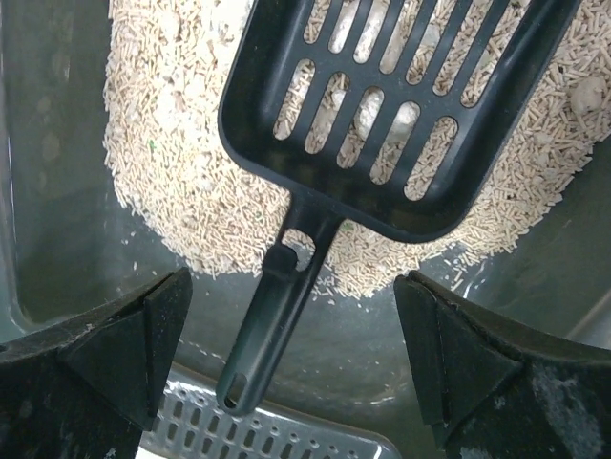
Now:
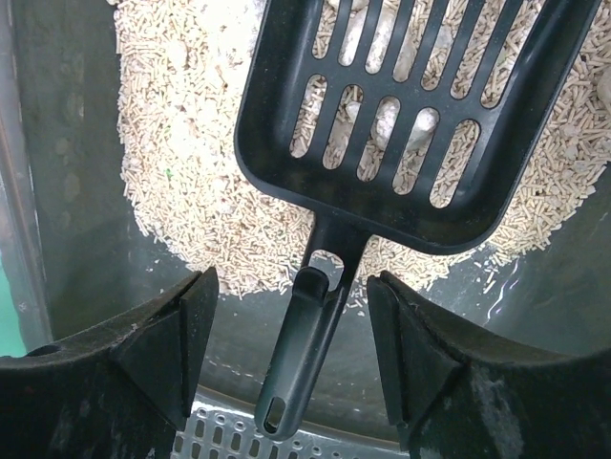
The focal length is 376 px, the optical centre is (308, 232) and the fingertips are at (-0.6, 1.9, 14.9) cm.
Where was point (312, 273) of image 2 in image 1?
[283, 250]
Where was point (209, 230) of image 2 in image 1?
[188, 207]
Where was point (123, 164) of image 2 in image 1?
[106, 132]
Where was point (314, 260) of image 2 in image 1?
[286, 238]
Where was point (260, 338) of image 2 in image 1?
[229, 319]
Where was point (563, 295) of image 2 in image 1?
[525, 299]
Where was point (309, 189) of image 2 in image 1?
[288, 171]
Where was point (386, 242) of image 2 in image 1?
[360, 232]
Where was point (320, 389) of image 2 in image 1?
[285, 374]
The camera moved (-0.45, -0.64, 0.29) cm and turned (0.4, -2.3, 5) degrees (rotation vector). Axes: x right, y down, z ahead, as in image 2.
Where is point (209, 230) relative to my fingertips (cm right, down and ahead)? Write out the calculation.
Same point in image 1: (188, 207)
Lens distortion: small, but there's too little parallax to triangulate reliably
Depth by eye ≈ 21.4 cm
Right of the camera = (x - centre x) × depth / focal length = (209 - 308) × 21.4 / 376 = -5.6 cm
Down from the camera = (y - centre y) × depth / focal length = (230 - 232) × 21.4 / 376 = -0.1 cm
From the fingertips = (right, down, depth) - fingertips = (-5.6, -0.1, 21.4) - (-0.6, 1.9, 14.9) = (-5.0, -2.0, 6.5) cm
Between the fingers? no
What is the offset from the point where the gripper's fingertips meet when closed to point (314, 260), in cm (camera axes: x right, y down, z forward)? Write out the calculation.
Same point in image 1: (286, 238)
Lens distortion: small
Corrected for the turn = (286, 238) rotated by (-0.4, 2.3, -5) degrees = (302, 242)
Parallax in y = 242 - 260 = -18 px
Pixels from centre = 242 - 232 = 10 px
Depth = (focal length × move down - pixels from centre × move ahead) / parallax = (376 × (-0.64) - 10 × 0.29) / (-18) = (-240.64 - 2.9) / (-18) = -243.54 / (-18) = 13.5 cm
Right of the camera = (x - centre x) × depth / focal length = (314 - 308) × 13.5 / 376 = 0.2 cm
Down from the camera = (y - centre y) × depth / focal length = (260 - 232) × 13.5 / 376 = 1.0 cm
From the fingertips = (right, down, depth) - fingertips = (0.2, 1.0, 13.5) - (-0.6, 1.9, 14.9) = (0.8, -0.9, -1.4) cm
Between the fingers? maybe
